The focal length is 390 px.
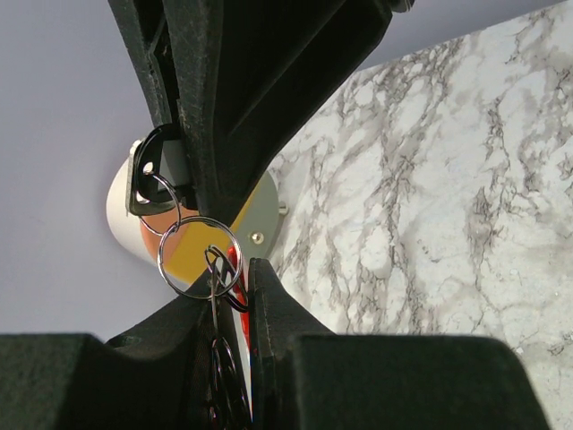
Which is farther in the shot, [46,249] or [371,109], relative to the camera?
[371,109]

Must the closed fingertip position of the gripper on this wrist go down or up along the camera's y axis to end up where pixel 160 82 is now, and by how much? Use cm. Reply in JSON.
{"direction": "up", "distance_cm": 5.3}

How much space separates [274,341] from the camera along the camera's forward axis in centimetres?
7.3

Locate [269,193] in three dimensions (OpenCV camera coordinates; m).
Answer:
(-0.029, -0.035, 0.656)

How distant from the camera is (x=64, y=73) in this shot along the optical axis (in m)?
0.609

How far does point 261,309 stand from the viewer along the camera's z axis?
94 mm

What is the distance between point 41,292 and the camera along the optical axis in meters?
0.576

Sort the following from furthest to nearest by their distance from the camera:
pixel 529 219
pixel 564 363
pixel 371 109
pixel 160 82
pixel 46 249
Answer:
pixel 371 109, pixel 46 249, pixel 529 219, pixel 564 363, pixel 160 82

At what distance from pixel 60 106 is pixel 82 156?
86 millimetres

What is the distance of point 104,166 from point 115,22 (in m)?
0.260

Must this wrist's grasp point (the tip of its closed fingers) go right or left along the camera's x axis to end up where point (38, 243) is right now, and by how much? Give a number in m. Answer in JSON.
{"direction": "left", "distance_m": 0.368}

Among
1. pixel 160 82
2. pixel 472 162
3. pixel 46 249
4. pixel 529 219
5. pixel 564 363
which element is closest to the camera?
pixel 160 82

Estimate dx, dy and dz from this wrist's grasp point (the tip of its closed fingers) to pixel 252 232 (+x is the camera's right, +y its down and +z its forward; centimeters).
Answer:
(-3.7, 0.8, 48.4)

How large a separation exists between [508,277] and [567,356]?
0.090 metres

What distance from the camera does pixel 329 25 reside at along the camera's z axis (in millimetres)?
110

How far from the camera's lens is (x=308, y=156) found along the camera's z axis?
74.6 centimetres

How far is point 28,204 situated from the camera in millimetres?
563

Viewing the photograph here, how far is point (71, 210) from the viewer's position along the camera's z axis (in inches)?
24.12

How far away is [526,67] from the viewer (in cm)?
54.8

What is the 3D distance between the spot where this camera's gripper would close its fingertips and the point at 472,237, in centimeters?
40.6

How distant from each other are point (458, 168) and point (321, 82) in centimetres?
47.3

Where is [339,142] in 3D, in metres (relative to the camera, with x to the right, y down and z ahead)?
(0.095, -0.130, 0.712)

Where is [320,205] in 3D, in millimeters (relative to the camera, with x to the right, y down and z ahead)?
(55, -16, 664)

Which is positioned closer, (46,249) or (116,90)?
(46,249)

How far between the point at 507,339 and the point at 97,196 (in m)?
0.621

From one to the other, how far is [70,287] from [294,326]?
2.114 ft

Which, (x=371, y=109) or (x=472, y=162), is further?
(x=371, y=109)
